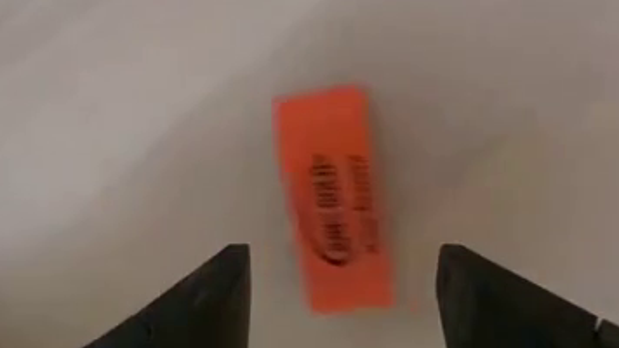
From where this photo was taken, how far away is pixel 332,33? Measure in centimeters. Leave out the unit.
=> 13
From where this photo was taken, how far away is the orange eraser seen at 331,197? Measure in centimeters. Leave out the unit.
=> 12
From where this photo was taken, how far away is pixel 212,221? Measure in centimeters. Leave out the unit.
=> 13
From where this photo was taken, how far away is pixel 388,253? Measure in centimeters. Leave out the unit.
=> 13
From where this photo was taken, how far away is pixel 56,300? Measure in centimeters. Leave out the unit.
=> 14
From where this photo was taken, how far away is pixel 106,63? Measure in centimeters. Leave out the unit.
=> 13
